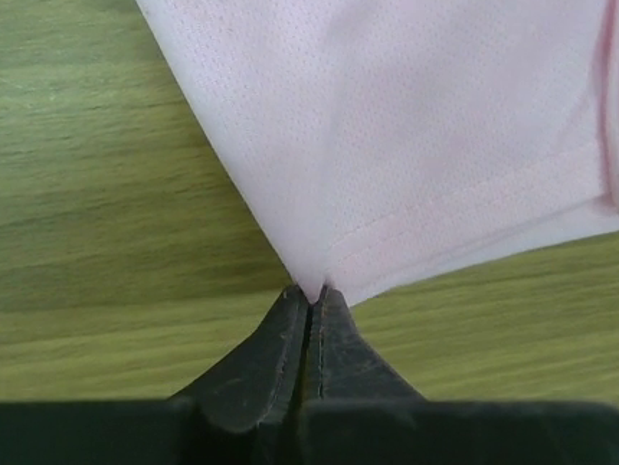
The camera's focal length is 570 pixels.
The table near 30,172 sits 0.134 meters from the camera.
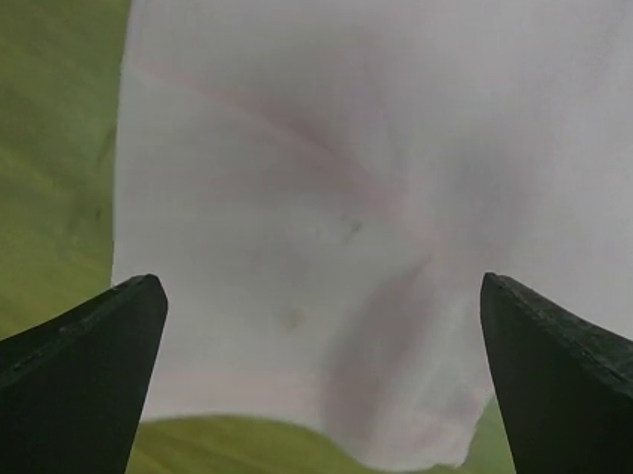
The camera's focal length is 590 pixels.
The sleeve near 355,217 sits 0.207 meters from the camera.
